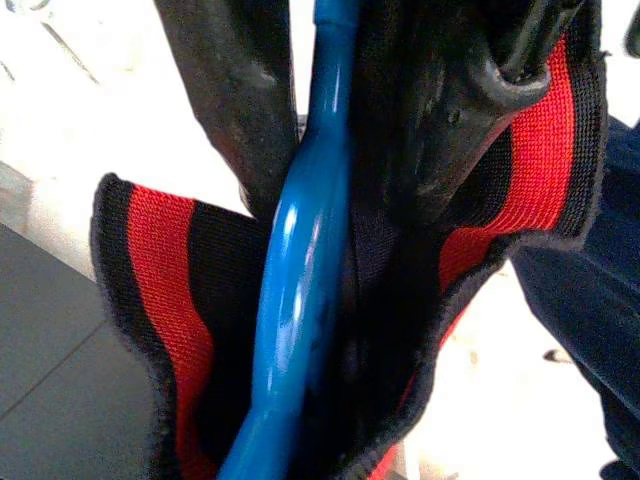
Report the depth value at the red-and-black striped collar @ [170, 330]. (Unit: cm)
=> approximately 7.0 centimeters
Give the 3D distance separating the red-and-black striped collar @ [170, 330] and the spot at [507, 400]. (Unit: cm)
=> approximately 111.0 centimeters
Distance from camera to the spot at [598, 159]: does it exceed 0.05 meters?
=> yes
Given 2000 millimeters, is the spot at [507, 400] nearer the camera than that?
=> yes
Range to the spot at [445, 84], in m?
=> approximately 0.060 meters
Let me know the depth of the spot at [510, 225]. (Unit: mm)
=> approximately 81 millimeters
